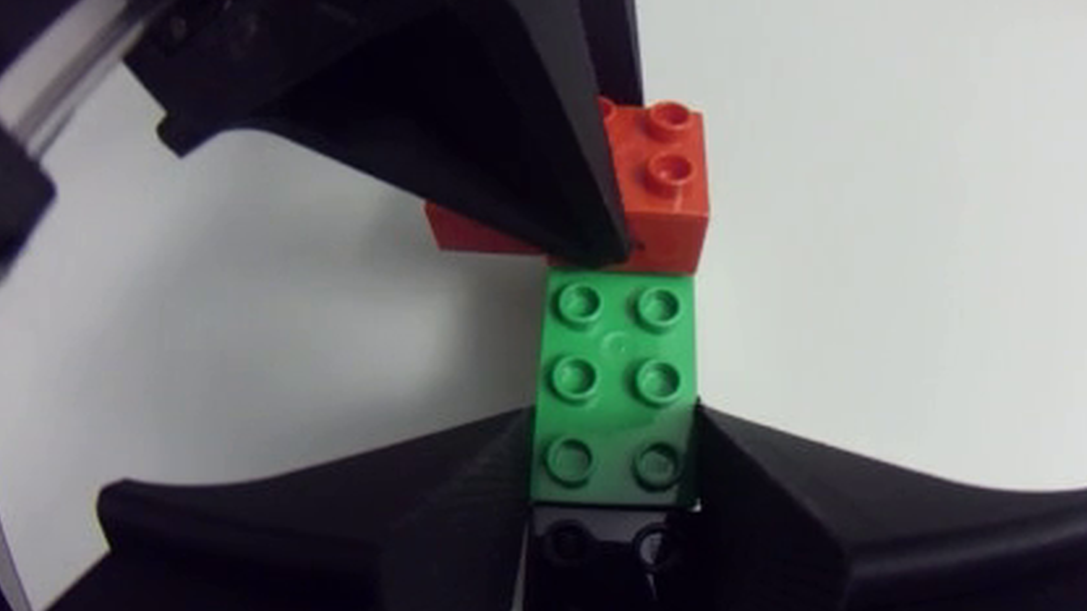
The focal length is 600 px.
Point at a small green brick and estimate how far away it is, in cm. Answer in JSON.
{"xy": [620, 319], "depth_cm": 12.5}
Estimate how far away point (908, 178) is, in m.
0.222
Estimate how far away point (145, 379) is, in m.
0.160
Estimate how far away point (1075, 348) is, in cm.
18.6
